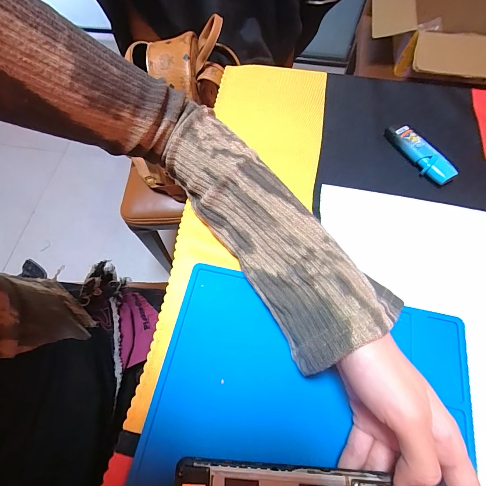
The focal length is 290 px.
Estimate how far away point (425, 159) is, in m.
0.295
